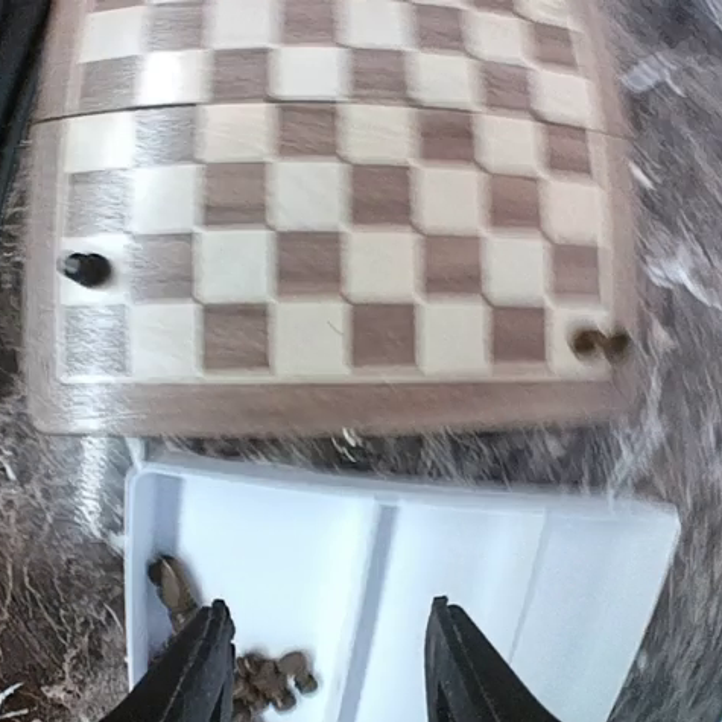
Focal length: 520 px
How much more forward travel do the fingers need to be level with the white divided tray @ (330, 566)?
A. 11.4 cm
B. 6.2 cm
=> A. 11.4 cm
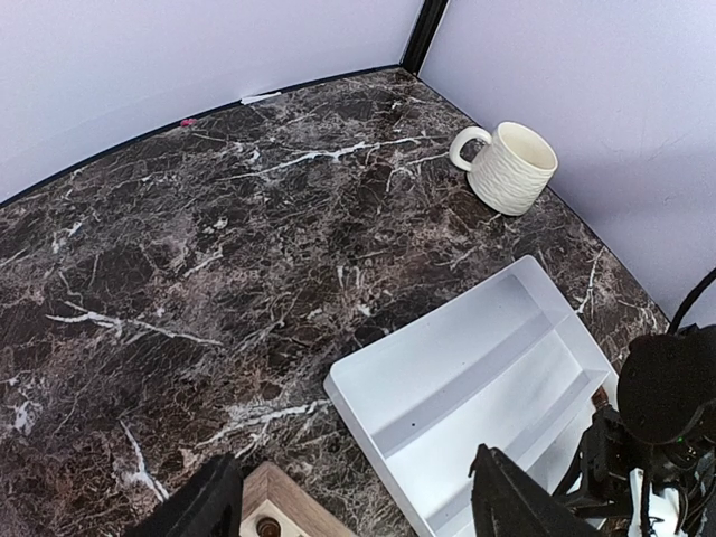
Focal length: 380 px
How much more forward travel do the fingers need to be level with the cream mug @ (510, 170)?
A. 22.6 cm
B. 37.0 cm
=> B. 37.0 cm
